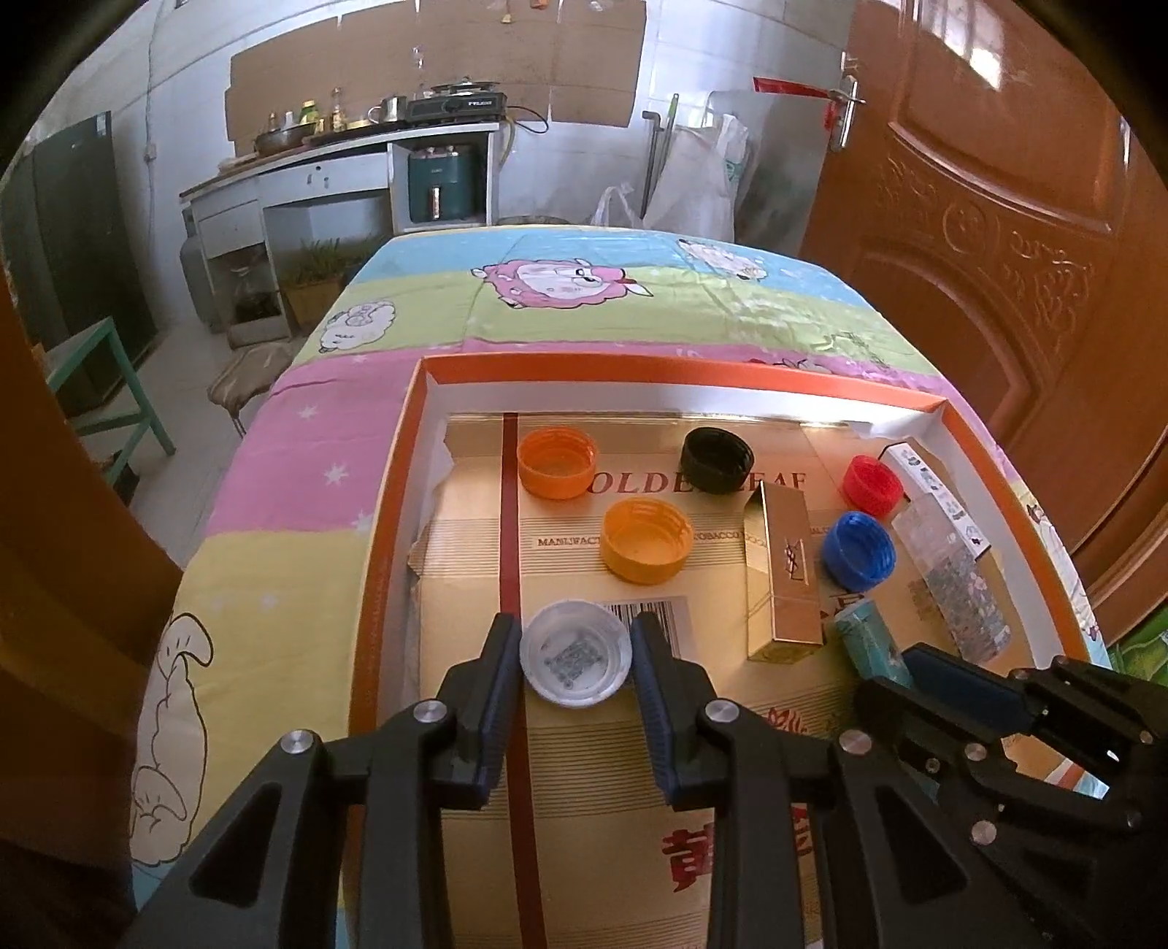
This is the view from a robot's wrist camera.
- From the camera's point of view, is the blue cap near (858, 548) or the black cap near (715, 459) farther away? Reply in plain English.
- Between the black cap near (715, 459) and the blue cap near (858, 548), the greater distance from the camera belongs to the black cap.
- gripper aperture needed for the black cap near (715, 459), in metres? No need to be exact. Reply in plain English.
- From the image, the width of the black cap near (715, 459) is estimated at 0.03 metres.
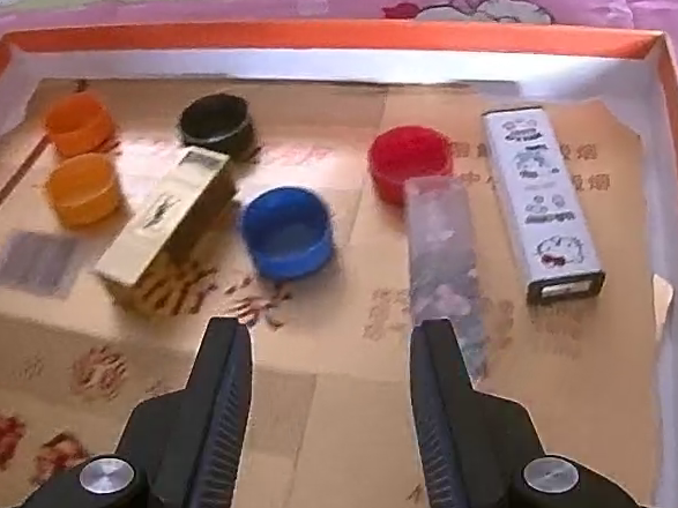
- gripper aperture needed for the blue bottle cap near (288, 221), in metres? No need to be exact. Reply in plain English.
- From the image, the width of the blue bottle cap near (288, 221) is estimated at 0.03 metres.
